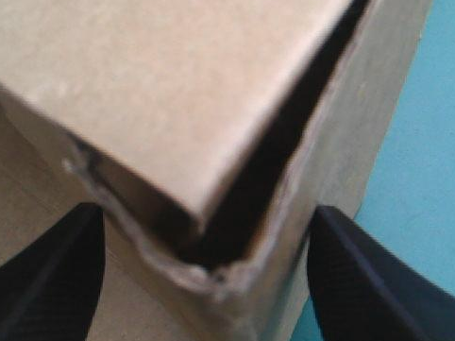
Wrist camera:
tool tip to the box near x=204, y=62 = 0.06 metres
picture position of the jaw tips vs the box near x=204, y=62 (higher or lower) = lower
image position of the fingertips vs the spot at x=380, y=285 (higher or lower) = higher
